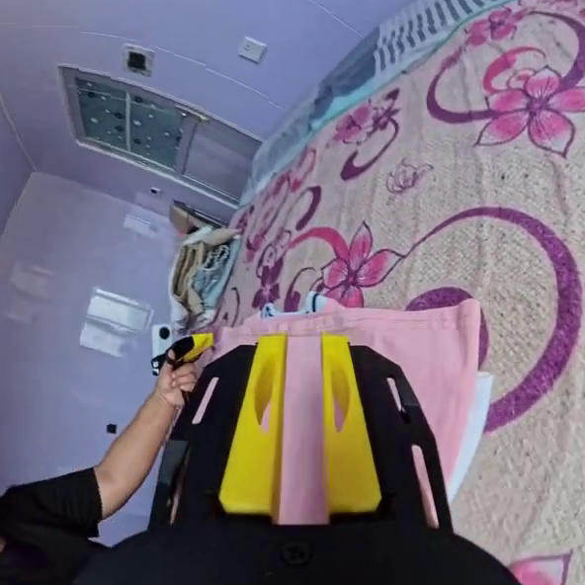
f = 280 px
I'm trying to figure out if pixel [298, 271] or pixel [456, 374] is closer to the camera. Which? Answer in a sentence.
Pixel [456, 374] is the nearer one.
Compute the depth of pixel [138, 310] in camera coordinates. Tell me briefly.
2811 millimeters or so.
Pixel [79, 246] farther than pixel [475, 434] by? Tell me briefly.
2367 millimeters more distance.
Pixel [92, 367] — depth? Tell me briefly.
2434 millimeters from the camera.
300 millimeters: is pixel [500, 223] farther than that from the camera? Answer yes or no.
No.
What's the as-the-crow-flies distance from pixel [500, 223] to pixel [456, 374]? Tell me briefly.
Around 132 millimeters.
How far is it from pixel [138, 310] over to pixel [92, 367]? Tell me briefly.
Close to 793 millimeters.
